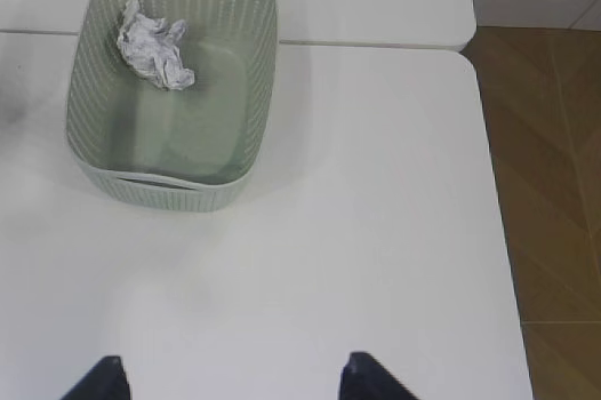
the basket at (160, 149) range from camera = 51.9cm
Wrist image vertical direction from the tool axis for the paper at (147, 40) = Up
fingertip plane to the paper = 42.2cm
TCP lateral offset to the basket = Left 5.9cm
the paper offset left or right of the fingertips = Left 6.5cm
